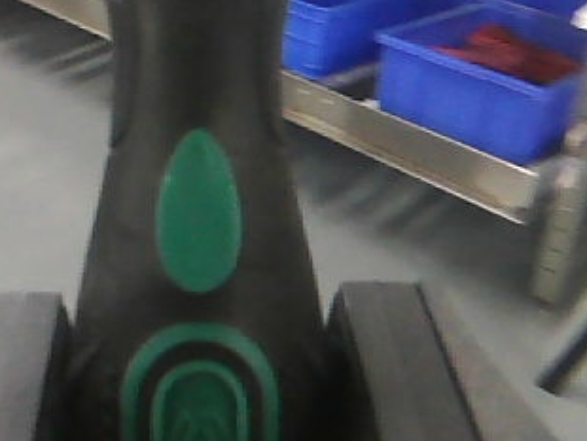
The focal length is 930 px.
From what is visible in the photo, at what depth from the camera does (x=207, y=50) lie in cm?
10.4

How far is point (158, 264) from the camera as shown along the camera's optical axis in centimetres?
10.4

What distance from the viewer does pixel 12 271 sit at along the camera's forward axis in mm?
1868

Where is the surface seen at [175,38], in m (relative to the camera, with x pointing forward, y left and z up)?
(0.103, 0.013, 0.020)

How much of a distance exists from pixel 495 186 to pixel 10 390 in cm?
165.8

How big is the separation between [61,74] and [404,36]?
45.55 inches

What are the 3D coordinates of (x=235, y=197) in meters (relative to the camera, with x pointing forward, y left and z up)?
(0.106, 0.006, 0.003)

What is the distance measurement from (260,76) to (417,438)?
0.043 metres

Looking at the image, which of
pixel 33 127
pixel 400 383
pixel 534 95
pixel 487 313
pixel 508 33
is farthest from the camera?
pixel 33 127

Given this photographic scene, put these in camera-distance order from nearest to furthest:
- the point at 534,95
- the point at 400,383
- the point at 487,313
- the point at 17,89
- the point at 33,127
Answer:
the point at 400,383 → the point at 534,95 → the point at 487,313 → the point at 33,127 → the point at 17,89

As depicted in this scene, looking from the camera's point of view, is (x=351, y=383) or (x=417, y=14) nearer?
(x=351, y=383)

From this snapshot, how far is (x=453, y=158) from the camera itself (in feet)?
5.698

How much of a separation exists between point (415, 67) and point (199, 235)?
1.678 m

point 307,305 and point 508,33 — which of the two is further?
point 508,33

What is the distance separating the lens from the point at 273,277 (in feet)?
0.353

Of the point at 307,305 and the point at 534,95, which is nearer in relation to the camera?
the point at 307,305

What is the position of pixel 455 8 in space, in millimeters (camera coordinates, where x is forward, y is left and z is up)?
(2193, -378, 496)

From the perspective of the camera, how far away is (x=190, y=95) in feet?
0.344

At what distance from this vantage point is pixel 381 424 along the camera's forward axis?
94 millimetres

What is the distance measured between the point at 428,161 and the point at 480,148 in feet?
0.323

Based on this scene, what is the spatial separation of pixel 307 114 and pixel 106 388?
5.939ft

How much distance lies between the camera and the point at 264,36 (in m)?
0.107

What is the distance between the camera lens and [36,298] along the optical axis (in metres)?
0.109
